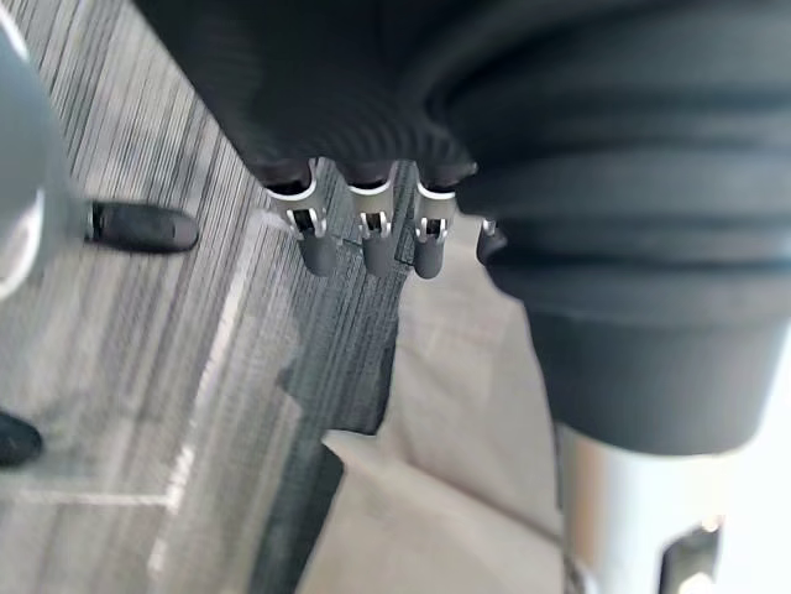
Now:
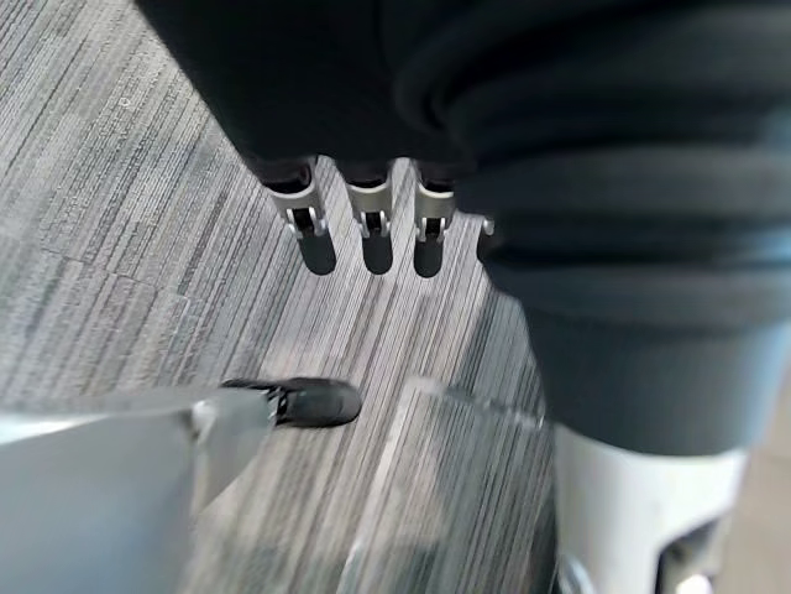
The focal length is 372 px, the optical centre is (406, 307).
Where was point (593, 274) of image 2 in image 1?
on the gripper
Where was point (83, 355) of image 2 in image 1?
out of view
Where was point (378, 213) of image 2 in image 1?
on the gripper
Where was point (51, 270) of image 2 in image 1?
out of view
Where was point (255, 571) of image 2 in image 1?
[101, 387]
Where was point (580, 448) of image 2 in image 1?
on the gripper
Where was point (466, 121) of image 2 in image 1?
on the gripper
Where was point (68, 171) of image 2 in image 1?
out of view
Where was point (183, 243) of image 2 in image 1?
out of view
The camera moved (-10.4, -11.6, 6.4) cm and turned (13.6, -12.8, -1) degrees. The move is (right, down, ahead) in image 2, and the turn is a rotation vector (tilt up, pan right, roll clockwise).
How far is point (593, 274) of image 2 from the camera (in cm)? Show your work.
In image 1: it moves with the camera, so can't triangulate
Depth ≈ 5.5 cm
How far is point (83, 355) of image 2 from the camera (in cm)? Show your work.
In image 1: out of view, so can't triangulate
Depth ≈ 46.6 cm
